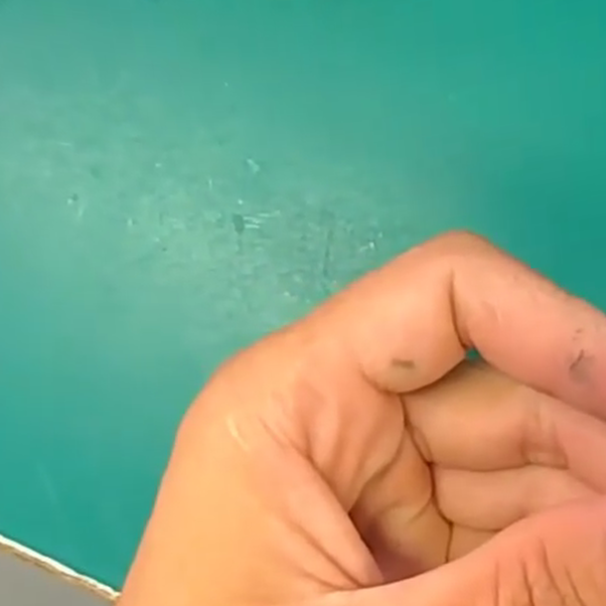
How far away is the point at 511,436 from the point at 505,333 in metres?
0.02

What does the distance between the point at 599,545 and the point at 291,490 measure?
0.157 ft

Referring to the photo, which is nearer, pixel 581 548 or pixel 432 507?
pixel 581 548

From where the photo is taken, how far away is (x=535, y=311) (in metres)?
0.12

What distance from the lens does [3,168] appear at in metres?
0.78

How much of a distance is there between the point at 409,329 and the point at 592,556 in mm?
44

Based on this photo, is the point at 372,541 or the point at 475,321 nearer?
the point at 475,321

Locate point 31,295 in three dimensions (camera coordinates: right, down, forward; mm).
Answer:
(-275, -6, 808)

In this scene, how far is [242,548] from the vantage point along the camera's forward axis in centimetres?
12.0

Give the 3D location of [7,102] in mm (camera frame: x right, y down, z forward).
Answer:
(-284, -193, 773)

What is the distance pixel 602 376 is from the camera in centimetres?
11.4

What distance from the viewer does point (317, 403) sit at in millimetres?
123

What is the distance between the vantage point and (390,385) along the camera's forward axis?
0.12 m

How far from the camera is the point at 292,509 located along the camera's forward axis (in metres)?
0.12

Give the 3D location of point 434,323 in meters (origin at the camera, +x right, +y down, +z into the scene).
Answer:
(0.022, 0.004, 0.124)

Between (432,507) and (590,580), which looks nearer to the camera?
(590,580)

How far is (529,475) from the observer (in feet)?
0.45

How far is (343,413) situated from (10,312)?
2.403ft

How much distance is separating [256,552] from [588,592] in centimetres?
5.1

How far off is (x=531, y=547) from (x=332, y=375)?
0.04 metres

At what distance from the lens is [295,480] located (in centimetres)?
12.2
